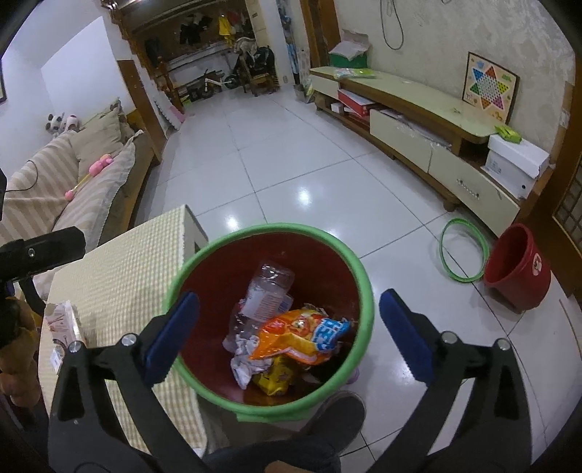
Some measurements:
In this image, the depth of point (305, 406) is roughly 154mm.
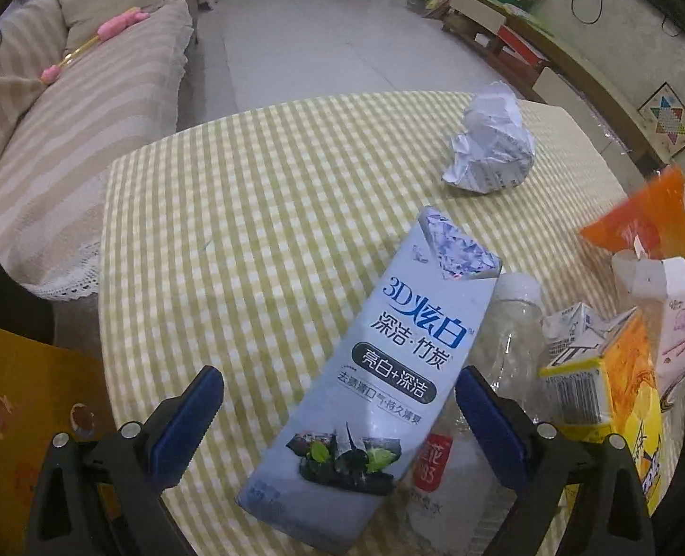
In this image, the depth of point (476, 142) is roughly 156mm.
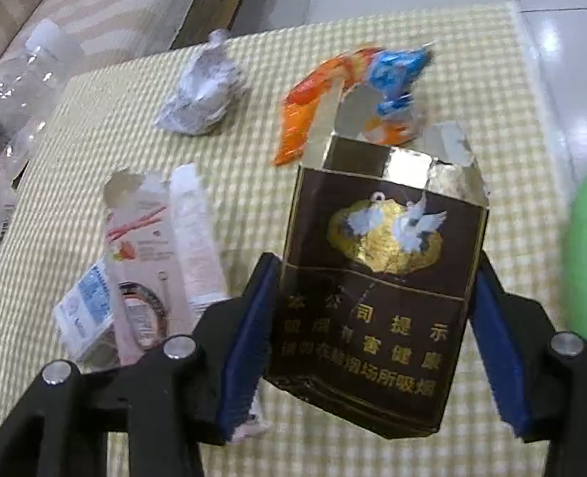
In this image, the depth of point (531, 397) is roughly 67mm.
